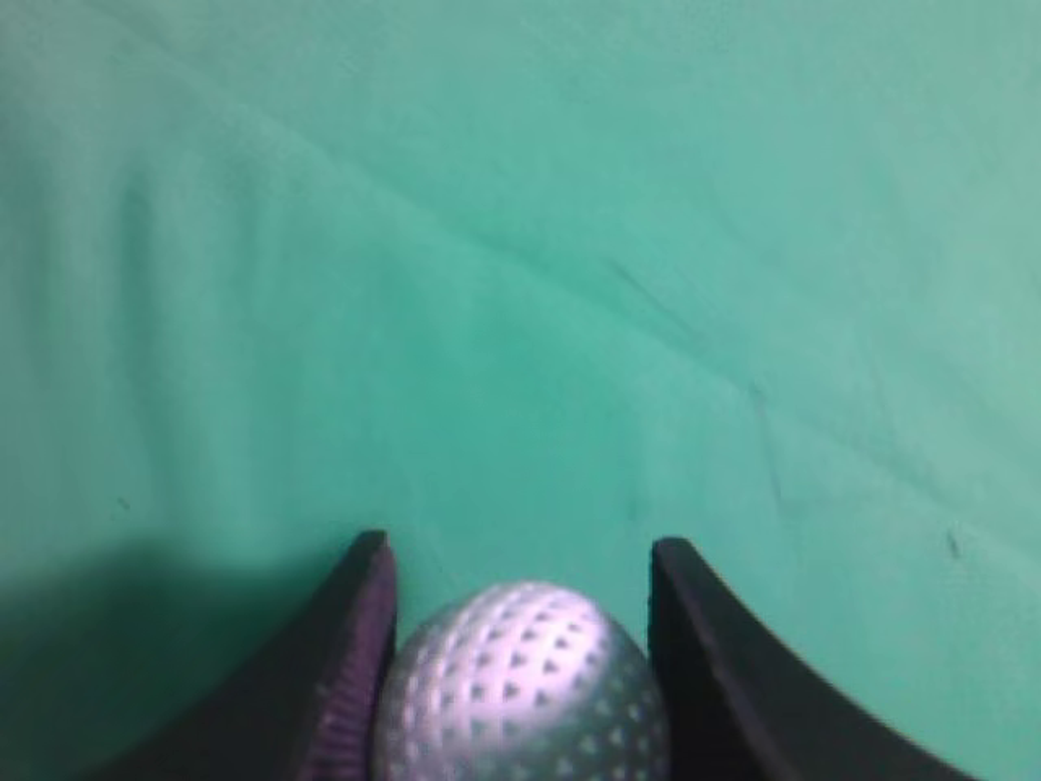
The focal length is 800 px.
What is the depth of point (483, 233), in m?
0.21
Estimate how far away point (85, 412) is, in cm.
21.1
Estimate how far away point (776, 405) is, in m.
0.21
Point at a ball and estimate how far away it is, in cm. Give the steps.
Location: (522, 684)
Edges: (387, 680), (654, 680)
Span in pixels = 654 - 387 = 267 px
Real span ≈ 3.3 cm
Distance from the camera = focal length · real span / span in pixels = 800 · 3.3 / 267 = 9.9 cm
